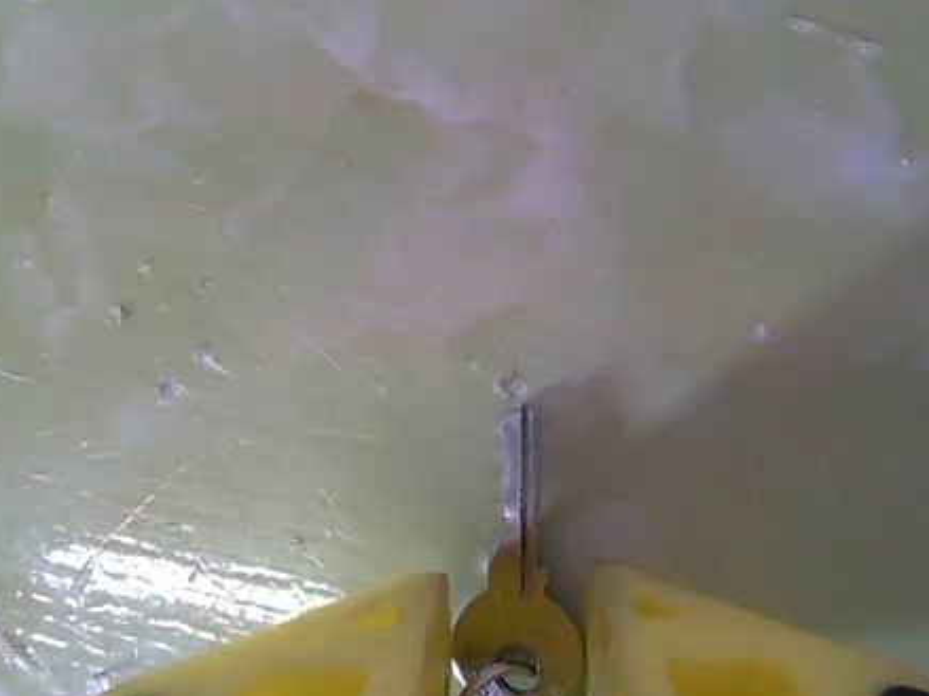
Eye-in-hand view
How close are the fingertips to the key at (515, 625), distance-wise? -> 0.5 cm
